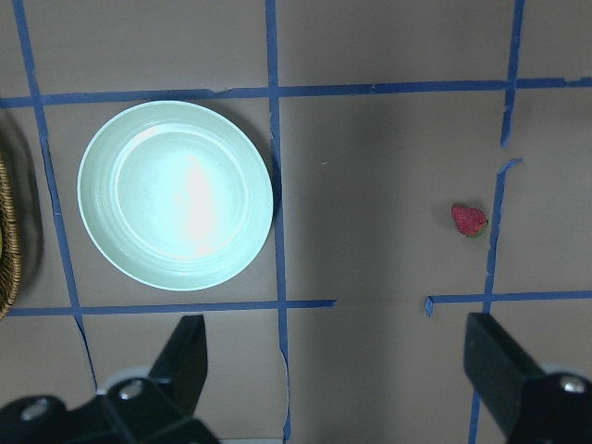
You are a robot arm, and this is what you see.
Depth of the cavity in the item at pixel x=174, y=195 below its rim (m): 0.018 m
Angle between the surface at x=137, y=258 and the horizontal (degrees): 27°
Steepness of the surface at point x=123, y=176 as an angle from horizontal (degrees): 8°
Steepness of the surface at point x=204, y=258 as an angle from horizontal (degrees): 17°
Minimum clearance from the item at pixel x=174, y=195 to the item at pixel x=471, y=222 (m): 0.192 m
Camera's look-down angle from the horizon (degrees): 73°
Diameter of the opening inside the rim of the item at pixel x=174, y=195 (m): 0.188 m
